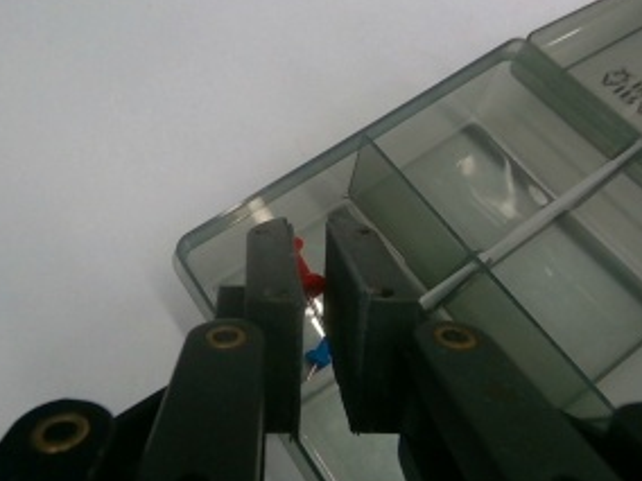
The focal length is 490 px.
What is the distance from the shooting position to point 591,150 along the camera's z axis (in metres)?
0.20

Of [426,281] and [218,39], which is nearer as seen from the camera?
[426,281]

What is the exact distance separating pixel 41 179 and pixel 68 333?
6.2 cm

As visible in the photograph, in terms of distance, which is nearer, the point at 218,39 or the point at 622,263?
the point at 622,263

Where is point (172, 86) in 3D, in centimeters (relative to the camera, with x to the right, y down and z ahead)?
(-6.1, -6.3, 19.6)

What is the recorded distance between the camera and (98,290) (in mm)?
161

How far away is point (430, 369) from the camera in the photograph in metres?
0.07

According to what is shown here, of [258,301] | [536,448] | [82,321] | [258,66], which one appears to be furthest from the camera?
[258,66]

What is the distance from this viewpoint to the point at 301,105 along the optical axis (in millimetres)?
197

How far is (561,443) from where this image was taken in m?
0.06

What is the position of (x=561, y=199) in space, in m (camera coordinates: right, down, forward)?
(0.065, -0.011, 0.142)

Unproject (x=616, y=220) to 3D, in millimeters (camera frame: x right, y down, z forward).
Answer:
(103, -7, 187)

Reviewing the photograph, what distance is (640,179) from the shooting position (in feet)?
0.53

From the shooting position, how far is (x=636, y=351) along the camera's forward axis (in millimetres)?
169

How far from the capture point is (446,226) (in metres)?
0.14

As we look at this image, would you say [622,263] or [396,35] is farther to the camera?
[396,35]

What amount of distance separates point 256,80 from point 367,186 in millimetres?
75

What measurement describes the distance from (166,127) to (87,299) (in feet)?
0.24

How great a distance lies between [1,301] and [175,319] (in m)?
0.06

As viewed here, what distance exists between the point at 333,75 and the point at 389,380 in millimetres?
156

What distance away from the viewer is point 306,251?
172 millimetres

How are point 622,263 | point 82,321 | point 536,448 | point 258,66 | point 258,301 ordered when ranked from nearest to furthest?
point 536,448 < point 258,301 < point 82,321 < point 622,263 < point 258,66

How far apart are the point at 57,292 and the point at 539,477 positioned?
6.13 inches
